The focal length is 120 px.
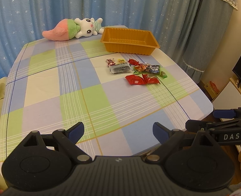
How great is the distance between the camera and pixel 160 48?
1.396 metres

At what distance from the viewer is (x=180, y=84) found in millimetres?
451

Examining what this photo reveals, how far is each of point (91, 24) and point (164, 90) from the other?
561 mm

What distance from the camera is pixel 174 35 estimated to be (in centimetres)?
119.5

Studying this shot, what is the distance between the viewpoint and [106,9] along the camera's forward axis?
2.442ft

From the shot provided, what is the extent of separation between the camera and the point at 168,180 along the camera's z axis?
0.141ft

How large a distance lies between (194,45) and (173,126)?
1.254 m

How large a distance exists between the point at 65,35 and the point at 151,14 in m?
0.789

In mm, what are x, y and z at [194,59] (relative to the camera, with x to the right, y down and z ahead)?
(894, -461, 1205)

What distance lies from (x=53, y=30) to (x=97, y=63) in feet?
1.251

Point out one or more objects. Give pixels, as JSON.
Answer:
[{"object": "empty orange tray", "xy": [129, 41]}, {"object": "dark clear-wrapped bar", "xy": [121, 68]}]

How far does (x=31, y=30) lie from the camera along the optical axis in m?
0.590

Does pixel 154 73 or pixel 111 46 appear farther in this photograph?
pixel 111 46

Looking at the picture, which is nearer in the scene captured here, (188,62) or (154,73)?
(154,73)

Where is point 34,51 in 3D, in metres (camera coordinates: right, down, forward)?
(-0.514, -0.274, 0.536)

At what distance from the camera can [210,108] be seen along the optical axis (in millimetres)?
383

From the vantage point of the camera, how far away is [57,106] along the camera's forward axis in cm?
34.1

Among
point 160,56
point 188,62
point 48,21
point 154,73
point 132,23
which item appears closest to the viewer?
point 154,73
